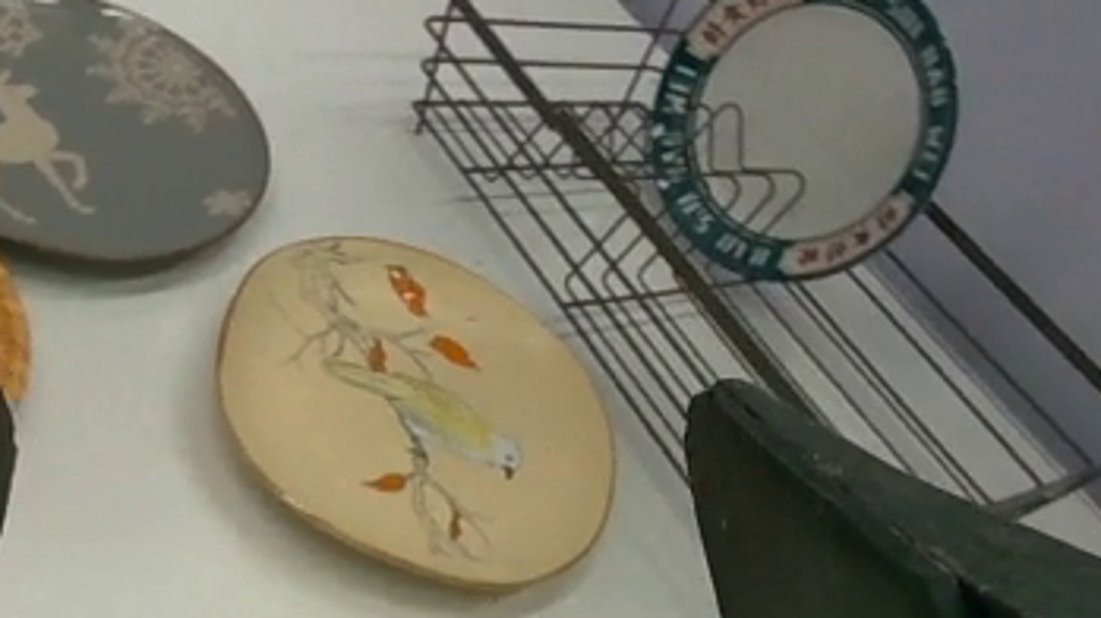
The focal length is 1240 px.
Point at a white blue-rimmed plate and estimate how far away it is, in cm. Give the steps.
Pixel: (806, 115)
Endpoints: (651, 121), (954, 121)
Size in pixels = 954 - 651 = 303 px
Real size ≈ 15.7 cm
Depth = focal length · real size / size in pixels = 1240 · 15.7 / 303 = 64.3 cm
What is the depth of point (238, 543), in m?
0.49
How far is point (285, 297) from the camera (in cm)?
58.7
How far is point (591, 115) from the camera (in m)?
0.88
